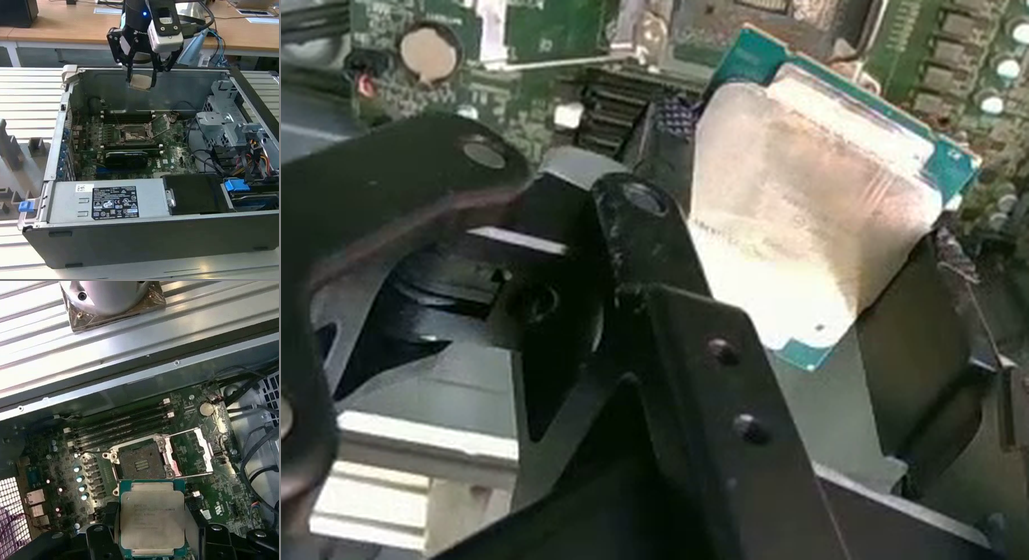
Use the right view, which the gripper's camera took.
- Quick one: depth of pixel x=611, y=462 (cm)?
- 8.0 centimeters, roughly.
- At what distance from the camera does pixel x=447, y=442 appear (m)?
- Depth: 0.239 meters.
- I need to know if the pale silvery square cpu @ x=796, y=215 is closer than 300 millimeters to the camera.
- yes
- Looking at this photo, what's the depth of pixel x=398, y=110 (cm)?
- Depth: 35.1 centimeters.
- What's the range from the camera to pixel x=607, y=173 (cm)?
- Maybe 11.9 centimeters.
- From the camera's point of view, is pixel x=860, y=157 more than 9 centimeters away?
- yes
